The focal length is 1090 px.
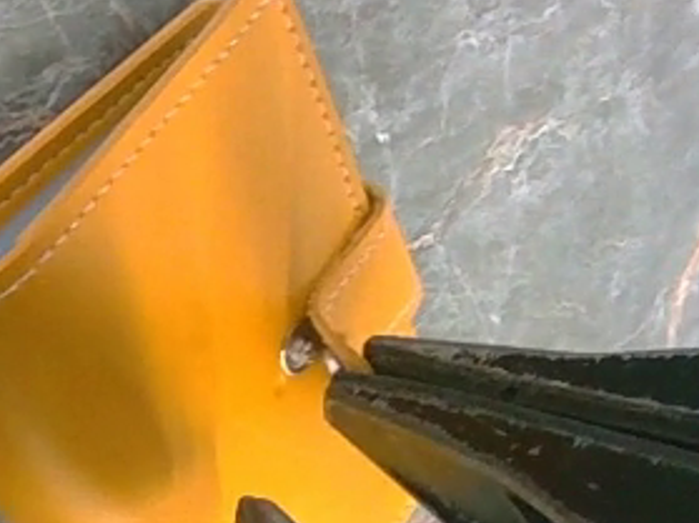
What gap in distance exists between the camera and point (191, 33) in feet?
0.50

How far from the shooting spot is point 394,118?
0.678ft

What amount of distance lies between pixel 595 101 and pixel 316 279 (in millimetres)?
119

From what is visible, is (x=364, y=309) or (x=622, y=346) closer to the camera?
(x=364, y=309)

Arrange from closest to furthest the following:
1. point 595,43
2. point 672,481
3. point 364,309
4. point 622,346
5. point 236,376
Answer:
point 672,481 → point 236,376 → point 364,309 → point 595,43 → point 622,346

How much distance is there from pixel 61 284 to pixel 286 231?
0.145 ft

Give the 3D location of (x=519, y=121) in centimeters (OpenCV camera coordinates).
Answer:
(3.3, -2.8, 24.1)

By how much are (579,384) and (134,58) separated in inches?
2.81

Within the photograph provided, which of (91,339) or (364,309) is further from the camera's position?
(364,309)

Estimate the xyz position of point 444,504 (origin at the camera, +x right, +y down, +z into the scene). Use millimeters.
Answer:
(13, 34, 154)

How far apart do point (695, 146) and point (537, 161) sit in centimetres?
8.0

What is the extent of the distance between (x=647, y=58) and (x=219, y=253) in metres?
0.17

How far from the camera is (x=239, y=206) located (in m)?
0.15

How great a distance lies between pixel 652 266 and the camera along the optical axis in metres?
0.31

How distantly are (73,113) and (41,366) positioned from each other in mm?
35

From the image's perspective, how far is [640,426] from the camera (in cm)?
12.6

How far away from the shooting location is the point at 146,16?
15.6 cm

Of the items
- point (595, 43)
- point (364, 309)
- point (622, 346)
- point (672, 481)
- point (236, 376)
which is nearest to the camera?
point (672, 481)

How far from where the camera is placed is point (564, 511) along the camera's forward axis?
0.12 meters

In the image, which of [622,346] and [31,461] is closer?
[31,461]

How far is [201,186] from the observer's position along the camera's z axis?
0.470 feet

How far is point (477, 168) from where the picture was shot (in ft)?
0.76

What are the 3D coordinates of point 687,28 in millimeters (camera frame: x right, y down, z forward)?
(78, -55, 295)
